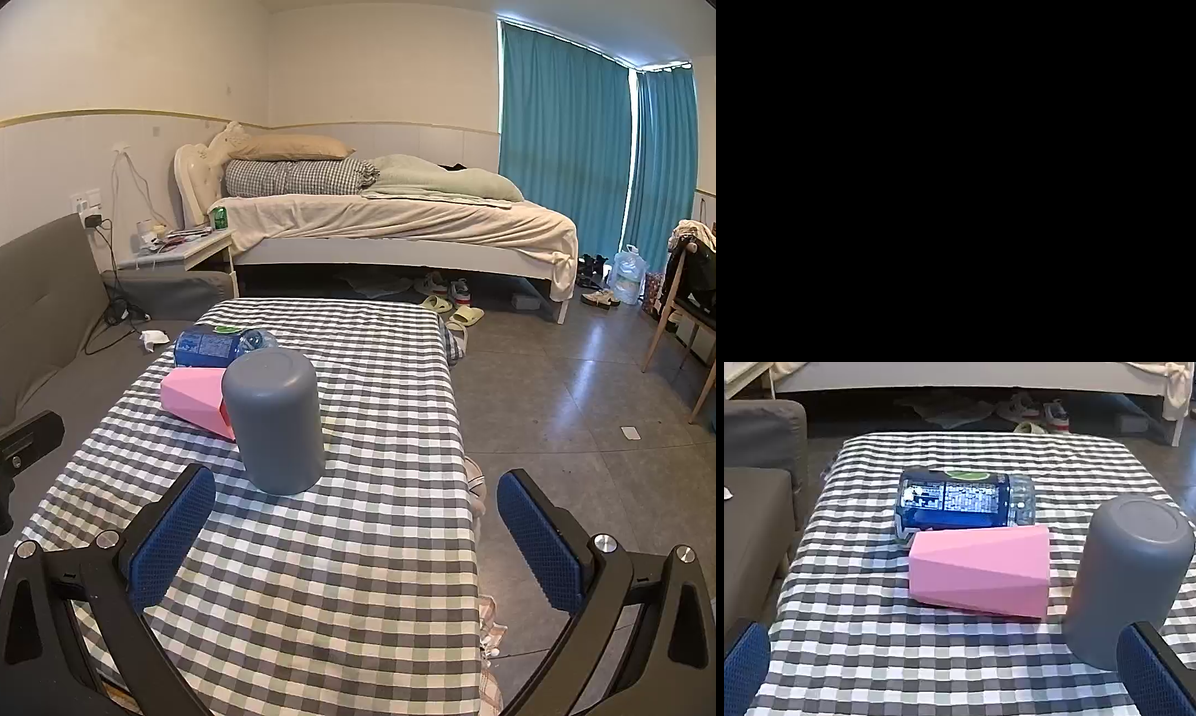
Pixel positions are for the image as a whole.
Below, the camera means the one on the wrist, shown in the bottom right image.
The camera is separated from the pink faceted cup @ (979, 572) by 27.5 cm.
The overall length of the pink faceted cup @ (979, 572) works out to 9.5 cm.
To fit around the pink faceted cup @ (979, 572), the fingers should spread 5.9 cm.
